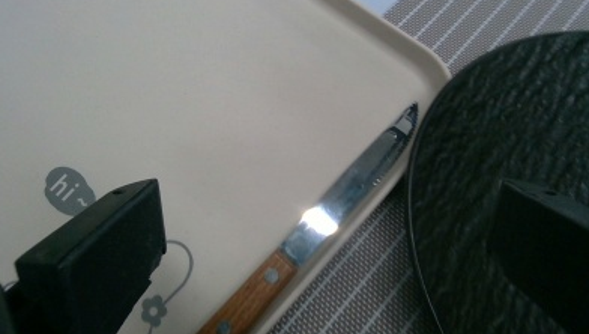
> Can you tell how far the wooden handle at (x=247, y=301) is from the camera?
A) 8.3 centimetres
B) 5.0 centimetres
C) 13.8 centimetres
C
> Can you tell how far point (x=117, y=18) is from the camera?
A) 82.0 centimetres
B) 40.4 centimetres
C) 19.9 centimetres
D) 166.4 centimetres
C
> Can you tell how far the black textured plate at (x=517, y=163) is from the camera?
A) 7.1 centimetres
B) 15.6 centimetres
B
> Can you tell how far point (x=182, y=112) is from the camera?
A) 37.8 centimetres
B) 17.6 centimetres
B
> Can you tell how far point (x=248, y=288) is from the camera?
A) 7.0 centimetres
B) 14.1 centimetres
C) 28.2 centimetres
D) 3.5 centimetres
B
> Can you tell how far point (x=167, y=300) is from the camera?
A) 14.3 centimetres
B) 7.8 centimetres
A
